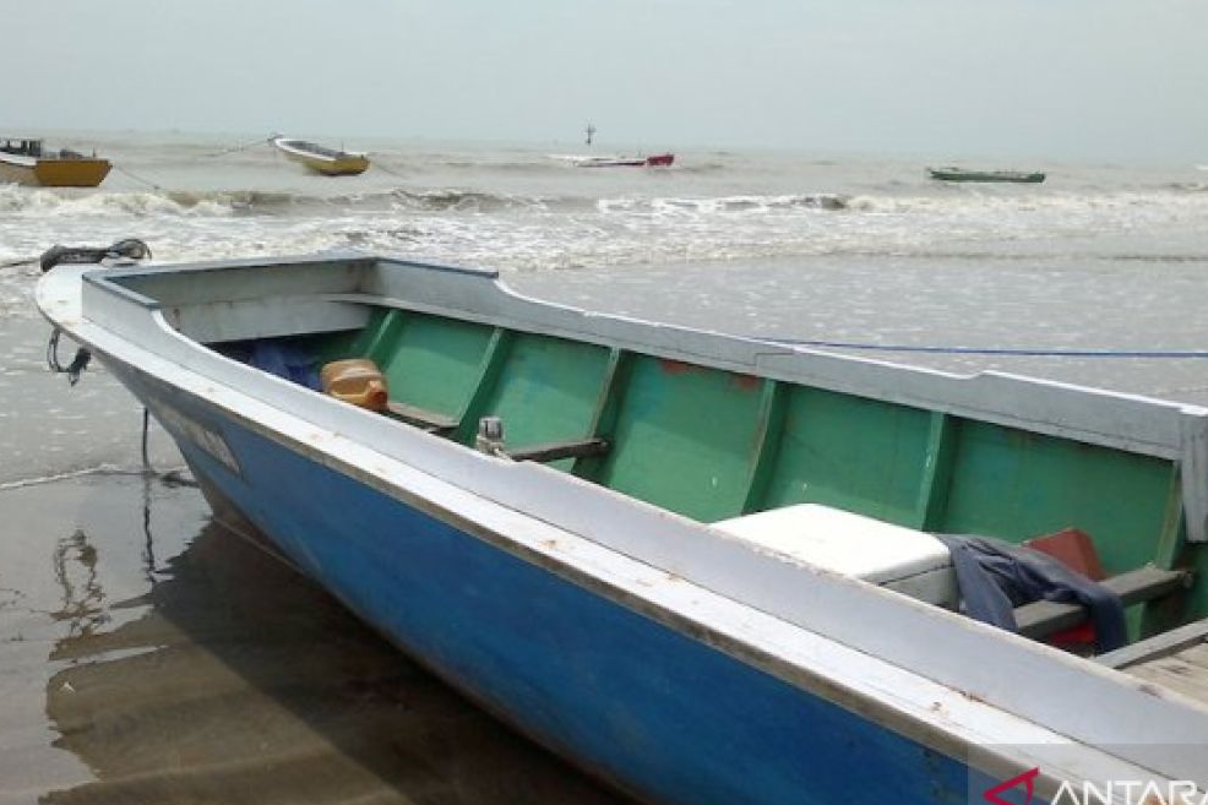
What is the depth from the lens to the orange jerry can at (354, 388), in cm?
644.1
